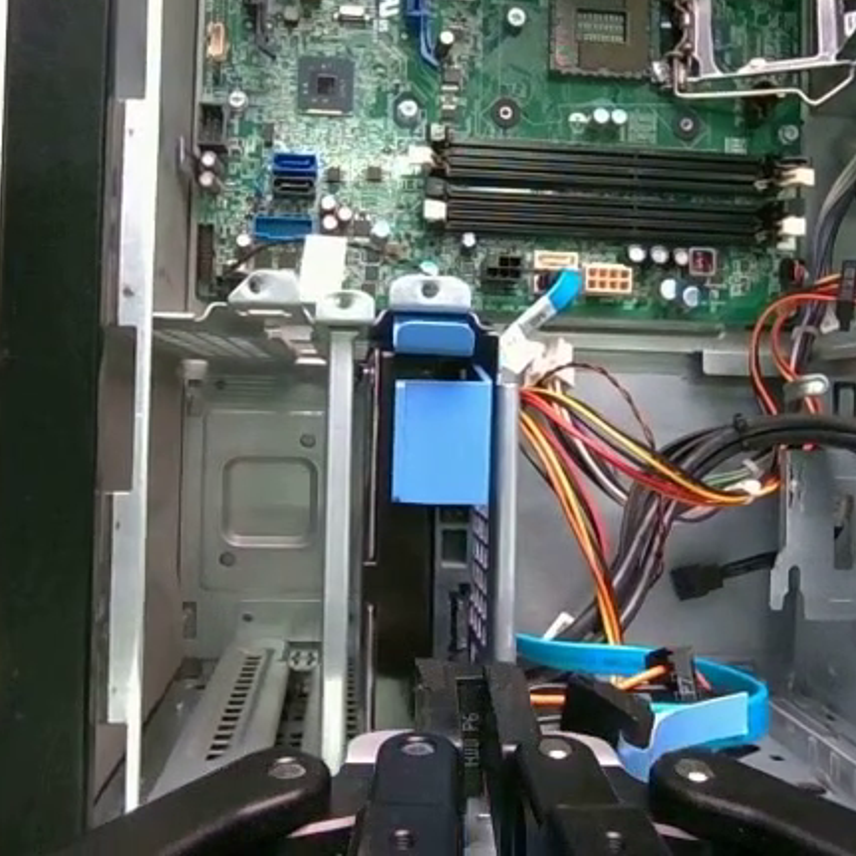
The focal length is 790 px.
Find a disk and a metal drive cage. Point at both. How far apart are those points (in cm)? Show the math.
Disk: at (437, 439), depth ≈ 16.6 cm
Metal drive cage: at (251, 497), depth ≈ 31.6 cm
Gap in the image plane ≈ 7.9 cm
Depth gap = 31.6 - 16.6 = 15.0 cm
Distance = √(gap in the image plane² + depth gap²) = √(7.9² + 15.0²) = 17.0 cm
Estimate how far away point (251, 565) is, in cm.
31.5
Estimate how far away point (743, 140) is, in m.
0.322
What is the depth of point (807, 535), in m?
0.277
